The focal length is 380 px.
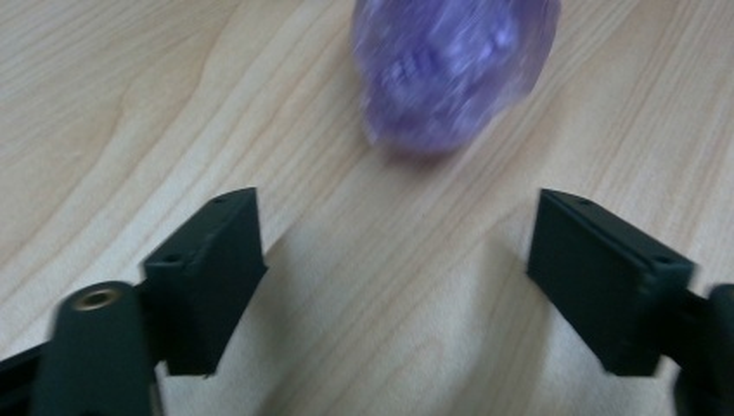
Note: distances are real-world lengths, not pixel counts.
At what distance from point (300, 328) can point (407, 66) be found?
0.07 metres

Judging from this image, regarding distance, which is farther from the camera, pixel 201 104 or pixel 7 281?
pixel 201 104

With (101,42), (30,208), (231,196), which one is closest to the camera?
(231,196)

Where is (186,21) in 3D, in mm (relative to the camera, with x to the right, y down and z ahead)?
(-71, -73, 146)

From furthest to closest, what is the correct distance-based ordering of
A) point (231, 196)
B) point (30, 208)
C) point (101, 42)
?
point (101, 42) > point (30, 208) > point (231, 196)

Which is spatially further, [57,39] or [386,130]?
[57,39]

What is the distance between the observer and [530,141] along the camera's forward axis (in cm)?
12.2

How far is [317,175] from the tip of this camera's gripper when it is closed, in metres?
0.03

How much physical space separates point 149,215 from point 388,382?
3.23 inches

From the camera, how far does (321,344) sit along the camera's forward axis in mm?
95

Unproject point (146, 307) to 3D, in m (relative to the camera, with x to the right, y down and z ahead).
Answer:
(-0.038, 0.017, 0.064)

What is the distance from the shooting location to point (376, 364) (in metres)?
0.09

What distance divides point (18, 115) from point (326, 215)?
11.2 centimetres

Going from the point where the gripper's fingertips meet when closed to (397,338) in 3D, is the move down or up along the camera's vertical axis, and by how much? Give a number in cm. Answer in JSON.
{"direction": "down", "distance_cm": 2.6}

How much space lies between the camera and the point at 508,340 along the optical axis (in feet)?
0.31

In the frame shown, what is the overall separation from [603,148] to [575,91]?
24 mm

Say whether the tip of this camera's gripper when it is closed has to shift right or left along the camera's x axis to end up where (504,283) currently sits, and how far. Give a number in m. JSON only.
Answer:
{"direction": "right", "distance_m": 0.028}

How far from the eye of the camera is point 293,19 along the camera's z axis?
14.6 cm

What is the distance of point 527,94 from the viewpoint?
0.422 feet

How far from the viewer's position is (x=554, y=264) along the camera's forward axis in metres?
0.08

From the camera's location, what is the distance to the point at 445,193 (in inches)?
4.47

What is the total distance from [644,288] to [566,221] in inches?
0.79

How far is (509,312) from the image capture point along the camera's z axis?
98 millimetres

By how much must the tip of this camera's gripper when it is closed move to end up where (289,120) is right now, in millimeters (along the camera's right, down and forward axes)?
(-35, -37, 11)

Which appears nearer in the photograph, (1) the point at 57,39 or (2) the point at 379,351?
(2) the point at 379,351

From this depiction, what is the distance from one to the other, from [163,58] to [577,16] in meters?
0.16

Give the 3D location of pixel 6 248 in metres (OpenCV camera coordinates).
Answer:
(-0.102, 0.011, 0.105)
